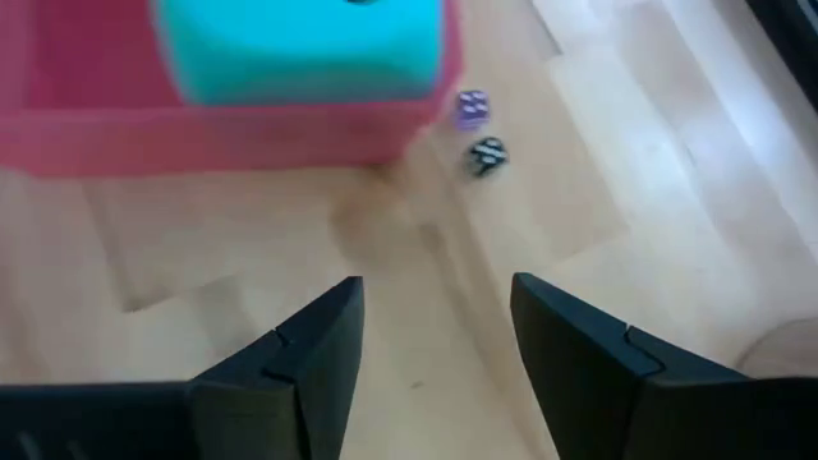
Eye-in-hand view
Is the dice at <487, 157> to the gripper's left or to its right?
right
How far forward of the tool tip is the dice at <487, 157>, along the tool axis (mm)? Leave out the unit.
93
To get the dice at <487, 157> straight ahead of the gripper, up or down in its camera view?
up
